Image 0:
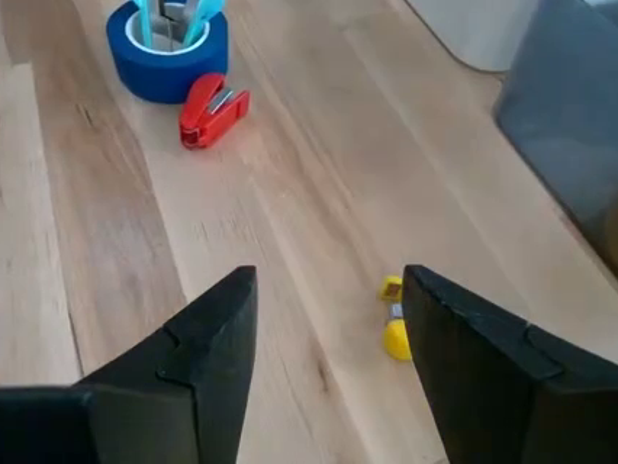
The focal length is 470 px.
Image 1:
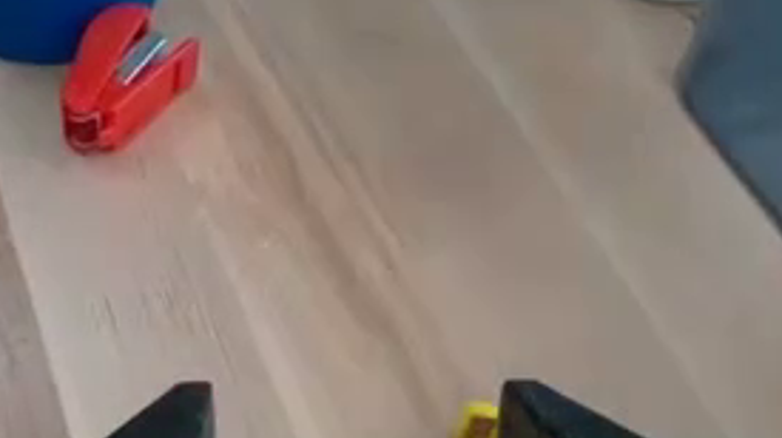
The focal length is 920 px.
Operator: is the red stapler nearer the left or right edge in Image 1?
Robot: Left.
